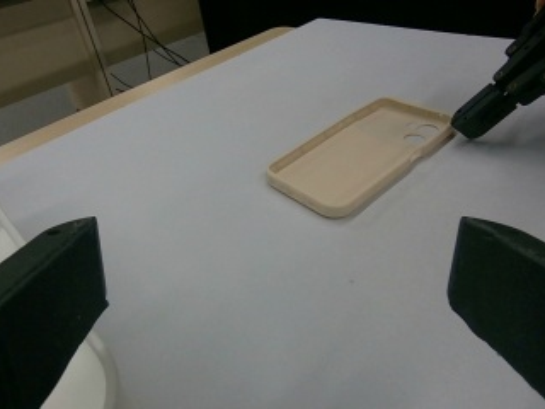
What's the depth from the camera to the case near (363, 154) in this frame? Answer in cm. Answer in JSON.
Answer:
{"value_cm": 33}
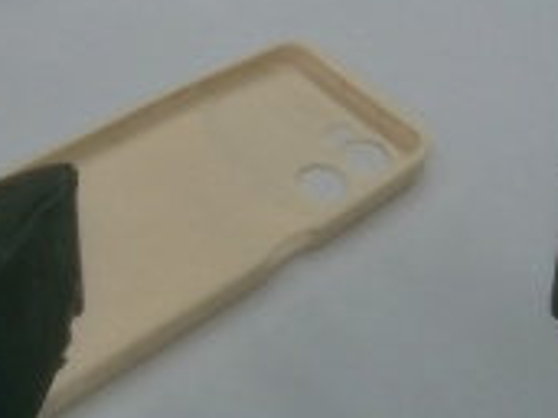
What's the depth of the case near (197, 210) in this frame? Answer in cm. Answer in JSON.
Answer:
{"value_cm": 24}
